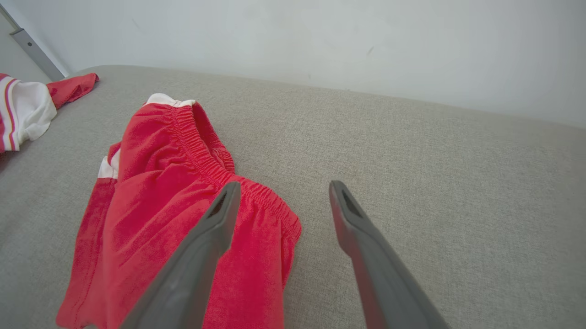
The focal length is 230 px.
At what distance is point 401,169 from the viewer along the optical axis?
223mm

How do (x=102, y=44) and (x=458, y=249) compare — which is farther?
(x=102, y=44)

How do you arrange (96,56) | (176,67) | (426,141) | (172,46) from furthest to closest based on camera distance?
(96,56) > (176,67) > (172,46) > (426,141)

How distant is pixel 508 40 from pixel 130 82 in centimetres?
61.7

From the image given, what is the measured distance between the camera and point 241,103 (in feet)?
1.027

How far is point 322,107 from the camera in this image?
0.997ft

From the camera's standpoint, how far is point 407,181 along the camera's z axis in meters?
0.213

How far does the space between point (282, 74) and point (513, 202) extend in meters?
0.451

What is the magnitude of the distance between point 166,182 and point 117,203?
0.106ft

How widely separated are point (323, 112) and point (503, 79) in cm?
33.3

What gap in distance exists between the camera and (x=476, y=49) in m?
0.349

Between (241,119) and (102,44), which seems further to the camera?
(102,44)

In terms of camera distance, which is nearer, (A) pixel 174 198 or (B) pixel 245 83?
(A) pixel 174 198

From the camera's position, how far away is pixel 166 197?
0.159m

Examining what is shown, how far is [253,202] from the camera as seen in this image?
0.156m

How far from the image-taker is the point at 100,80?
0.398m

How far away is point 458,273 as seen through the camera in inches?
6.35

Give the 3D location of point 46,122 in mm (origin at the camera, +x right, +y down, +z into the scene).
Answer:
(-360, -61, 313)

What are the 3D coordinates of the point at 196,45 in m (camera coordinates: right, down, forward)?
(-0.223, -0.281, 0.523)

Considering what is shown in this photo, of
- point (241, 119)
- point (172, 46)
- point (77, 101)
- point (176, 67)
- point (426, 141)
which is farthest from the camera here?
point (176, 67)

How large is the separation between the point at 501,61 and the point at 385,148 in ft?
0.986

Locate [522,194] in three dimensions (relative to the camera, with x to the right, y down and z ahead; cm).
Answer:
(21.5, 2.9, 19.9)

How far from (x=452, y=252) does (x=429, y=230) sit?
0.85 inches
